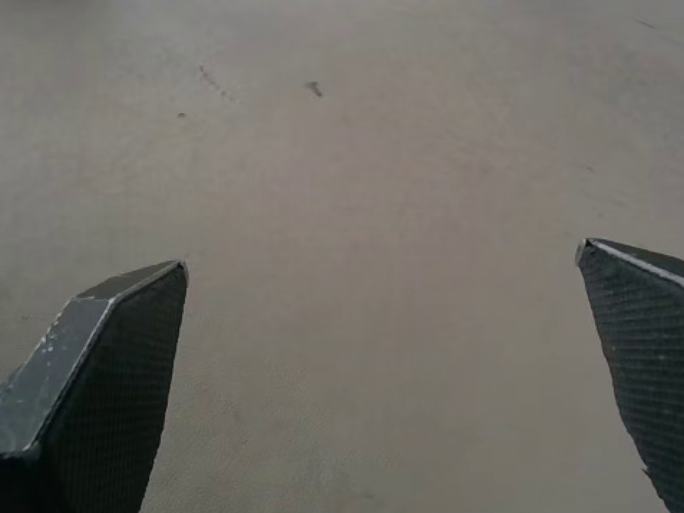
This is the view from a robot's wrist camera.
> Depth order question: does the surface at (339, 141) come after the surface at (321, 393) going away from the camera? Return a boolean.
True
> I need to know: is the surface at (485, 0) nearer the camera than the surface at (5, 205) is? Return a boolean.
False
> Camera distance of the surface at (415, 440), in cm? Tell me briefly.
12.7 cm or so.
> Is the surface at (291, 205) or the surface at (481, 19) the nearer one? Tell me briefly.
Closer: the surface at (291, 205)
